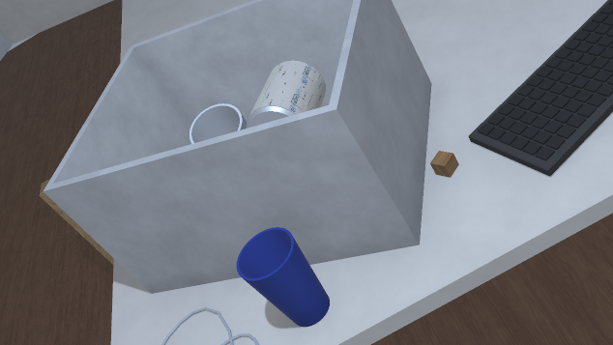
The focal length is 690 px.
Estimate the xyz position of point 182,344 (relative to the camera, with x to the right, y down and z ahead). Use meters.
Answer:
(-0.155, 0.215, 0.881)

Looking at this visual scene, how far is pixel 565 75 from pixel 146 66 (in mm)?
607

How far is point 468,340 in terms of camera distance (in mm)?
1676

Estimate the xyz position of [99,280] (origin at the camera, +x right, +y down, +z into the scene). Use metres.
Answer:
(-0.763, 0.399, 2.604)

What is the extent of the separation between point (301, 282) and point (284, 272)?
32mm

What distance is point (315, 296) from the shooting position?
778mm

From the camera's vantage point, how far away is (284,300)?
758 millimetres

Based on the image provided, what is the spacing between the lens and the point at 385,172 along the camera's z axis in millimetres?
755

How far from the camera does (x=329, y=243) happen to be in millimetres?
829

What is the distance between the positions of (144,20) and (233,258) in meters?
1.058

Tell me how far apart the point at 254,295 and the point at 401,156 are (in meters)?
0.256

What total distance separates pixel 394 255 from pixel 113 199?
1.117 ft

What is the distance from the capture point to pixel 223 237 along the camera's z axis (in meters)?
0.857

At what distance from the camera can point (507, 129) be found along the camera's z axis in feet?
2.757

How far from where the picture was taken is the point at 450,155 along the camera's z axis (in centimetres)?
84.8

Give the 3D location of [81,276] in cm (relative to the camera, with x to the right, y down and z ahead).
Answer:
(-85.0, 39.5, 267.7)

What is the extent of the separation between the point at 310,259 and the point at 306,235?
4.7 cm

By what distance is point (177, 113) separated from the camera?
43.49 inches
